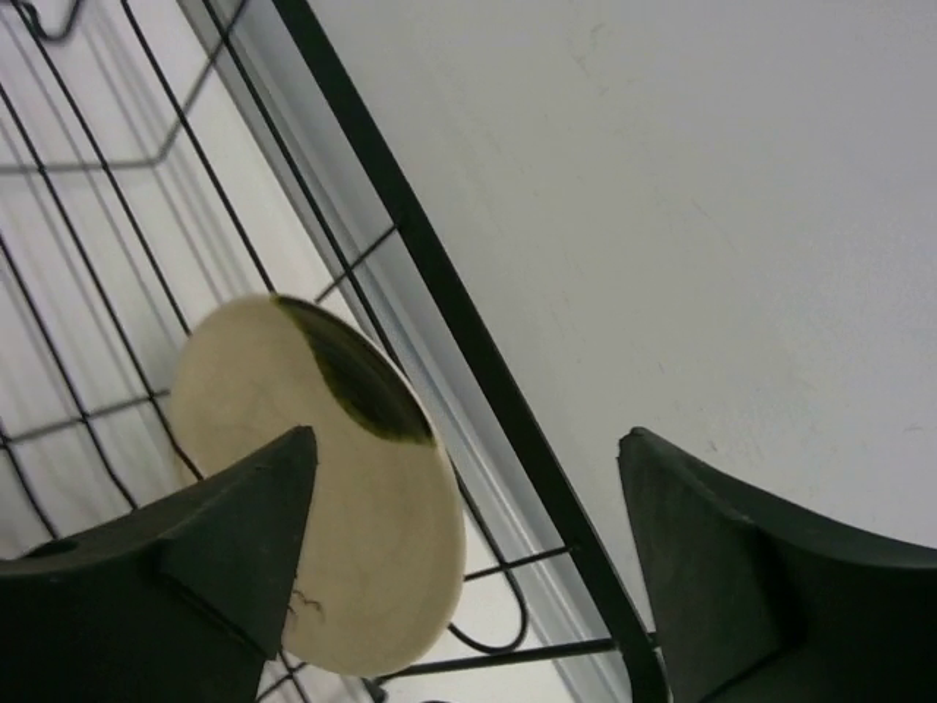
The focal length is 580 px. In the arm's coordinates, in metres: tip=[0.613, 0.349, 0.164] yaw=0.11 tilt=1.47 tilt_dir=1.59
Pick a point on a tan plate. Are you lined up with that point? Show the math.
Tan plate: at (271, 365)
Spot straight below the gripper: (234, 568)
Gap right in the picture ~ -0.028 m (measured parallel to the ground, though from here the point appears right of the landing spot)
Gap up in the picture ~ 0.053 m
Picture right, in the arm's axes = (cos(yaw), sin(yaw)) = (cos(0.11), sin(0.11)) = (0.994, 0.110)
Picture up, in the arm's axes = (-sin(yaw), cos(yaw)) = (-0.110, 0.994)
Move = gap right * picture right + gap up * picture up = -0.028 * (0.994, 0.110) + 0.053 * (-0.110, 0.994) = (-0.034, 0.050) m
New position = tip + move = (0.613, 0.349) + (-0.034, 0.050) = (0.579, 0.399) m
Distance to move = sqrt((-0.034)**2 + 0.050**2) = 0.060 m
Lined up (within 0.02 m)? 0.060 >= 0.02, so no
